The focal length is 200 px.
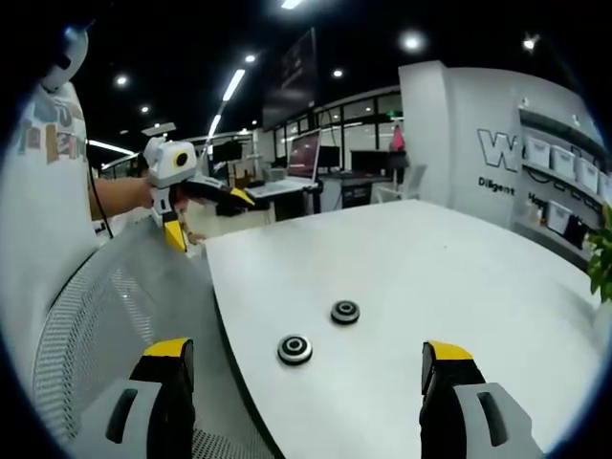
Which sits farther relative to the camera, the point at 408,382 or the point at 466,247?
the point at 466,247

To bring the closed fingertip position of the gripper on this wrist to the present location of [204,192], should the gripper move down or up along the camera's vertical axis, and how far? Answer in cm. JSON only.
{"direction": "up", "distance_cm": 14.1}

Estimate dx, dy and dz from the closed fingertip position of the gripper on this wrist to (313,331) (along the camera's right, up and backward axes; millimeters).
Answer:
(3, -64, -143)

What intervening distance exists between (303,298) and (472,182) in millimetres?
1877

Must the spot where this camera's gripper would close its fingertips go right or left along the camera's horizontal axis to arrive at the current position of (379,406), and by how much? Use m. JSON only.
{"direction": "right", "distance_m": 0.072}

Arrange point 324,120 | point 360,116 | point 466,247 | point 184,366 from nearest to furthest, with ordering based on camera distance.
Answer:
point 184,366 → point 466,247 → point 360,116 → point 324,120

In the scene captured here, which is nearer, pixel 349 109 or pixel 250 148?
pixel 349 109

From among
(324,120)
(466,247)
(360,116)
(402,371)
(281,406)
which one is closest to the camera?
(281,406)

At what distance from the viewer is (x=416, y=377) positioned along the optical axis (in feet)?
0.587

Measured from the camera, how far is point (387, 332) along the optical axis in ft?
0.841

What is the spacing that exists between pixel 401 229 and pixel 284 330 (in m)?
0.530

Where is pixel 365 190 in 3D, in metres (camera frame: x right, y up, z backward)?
(0.645, 0.582, -2.163)

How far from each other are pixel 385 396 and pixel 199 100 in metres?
4.050

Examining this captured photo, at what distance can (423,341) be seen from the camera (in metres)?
0.229

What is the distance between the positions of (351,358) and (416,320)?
12.7 centimetres

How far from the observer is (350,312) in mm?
278

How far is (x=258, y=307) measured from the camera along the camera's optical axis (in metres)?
0.316

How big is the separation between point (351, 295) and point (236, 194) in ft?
0.844

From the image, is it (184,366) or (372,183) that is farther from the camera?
(372,183)

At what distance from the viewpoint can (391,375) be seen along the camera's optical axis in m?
0.189

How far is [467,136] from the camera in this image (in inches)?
47.46

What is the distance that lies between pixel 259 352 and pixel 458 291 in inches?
14.97

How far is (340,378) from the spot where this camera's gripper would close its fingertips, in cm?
12.4

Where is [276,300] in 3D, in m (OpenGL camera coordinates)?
(-0.054, -0.099, -0.331)

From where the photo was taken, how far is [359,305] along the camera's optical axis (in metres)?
0.315

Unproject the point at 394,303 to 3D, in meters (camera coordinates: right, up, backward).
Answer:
(0.146, -0.104, -0.312)

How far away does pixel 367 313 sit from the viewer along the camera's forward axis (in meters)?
0.297
